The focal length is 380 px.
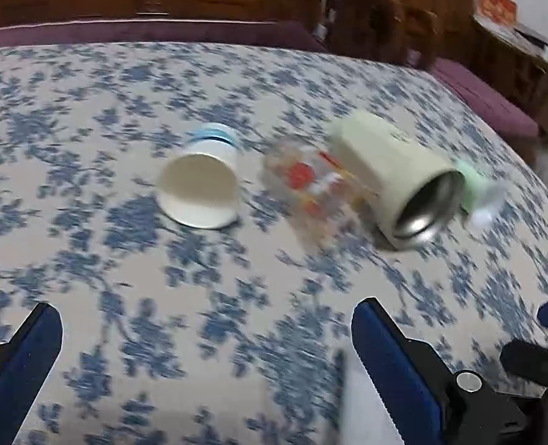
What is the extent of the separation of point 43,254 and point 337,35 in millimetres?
1083

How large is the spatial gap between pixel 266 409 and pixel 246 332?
0.06 meters

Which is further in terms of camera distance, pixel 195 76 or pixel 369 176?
pixel 195 76

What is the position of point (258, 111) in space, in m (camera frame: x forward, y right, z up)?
(0.480, -0.018, 0.145)

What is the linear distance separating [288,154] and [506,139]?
3.682 feet

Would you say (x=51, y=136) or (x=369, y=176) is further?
(x=51, y=136)

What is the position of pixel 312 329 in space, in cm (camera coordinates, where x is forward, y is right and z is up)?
(26.6, 3.0, -7.8)

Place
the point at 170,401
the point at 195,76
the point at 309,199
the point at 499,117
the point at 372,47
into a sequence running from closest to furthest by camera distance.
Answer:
the point at 170,401, the point at 309,199, the point at 195,76, the point at 372,47, the point at 499,117

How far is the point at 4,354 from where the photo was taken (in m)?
0.07

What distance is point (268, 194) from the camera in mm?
361

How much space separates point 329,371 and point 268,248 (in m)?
0.12

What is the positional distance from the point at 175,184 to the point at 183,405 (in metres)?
0.17

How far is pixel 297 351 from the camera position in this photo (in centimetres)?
25.1

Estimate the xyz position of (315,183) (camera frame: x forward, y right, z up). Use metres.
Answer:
(0.301, 0.034, 0.031)

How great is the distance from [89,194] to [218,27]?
959mm

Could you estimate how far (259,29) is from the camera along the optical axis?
1.11 metres

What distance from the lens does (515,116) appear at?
108.2 cm

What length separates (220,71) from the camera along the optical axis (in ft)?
1.82

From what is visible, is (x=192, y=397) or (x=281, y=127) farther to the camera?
(x=281, y=127)

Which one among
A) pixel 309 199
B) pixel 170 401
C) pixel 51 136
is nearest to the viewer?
pixel 170 401

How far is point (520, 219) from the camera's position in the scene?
0.45 metres

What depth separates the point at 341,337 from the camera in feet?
0.87

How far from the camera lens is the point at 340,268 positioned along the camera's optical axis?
314 mm
